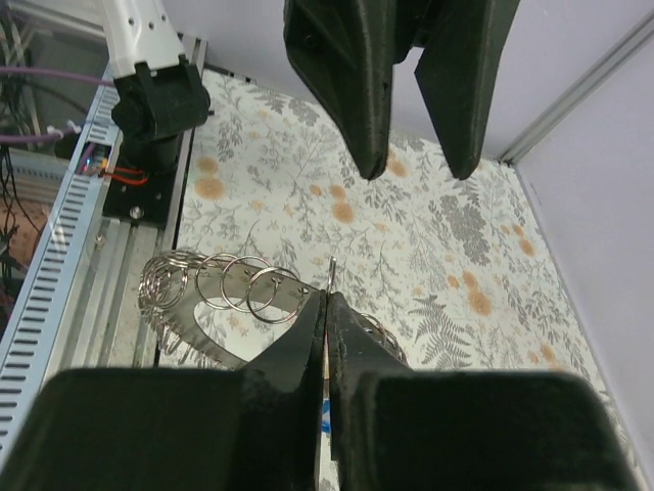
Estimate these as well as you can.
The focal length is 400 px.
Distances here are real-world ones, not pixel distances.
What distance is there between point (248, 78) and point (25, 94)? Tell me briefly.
Estimated: 347 mm.

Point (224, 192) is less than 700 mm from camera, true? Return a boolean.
true

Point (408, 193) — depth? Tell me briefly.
About 714 mm from the camera.

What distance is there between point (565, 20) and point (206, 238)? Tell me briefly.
Roughly 727 mm in a straight line.

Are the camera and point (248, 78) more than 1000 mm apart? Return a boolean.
false

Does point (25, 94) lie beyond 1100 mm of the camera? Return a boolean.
false

